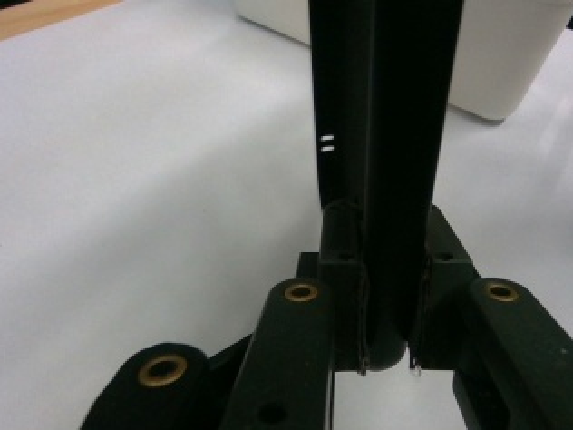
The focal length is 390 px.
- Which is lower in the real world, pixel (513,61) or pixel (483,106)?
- Pixel (483,106)
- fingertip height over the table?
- 8.4 cm
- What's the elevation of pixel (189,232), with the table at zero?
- 0.0 cm
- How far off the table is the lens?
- 17.4 cm
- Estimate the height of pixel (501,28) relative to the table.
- 7.3 cm
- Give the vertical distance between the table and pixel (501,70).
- 4.7 cm
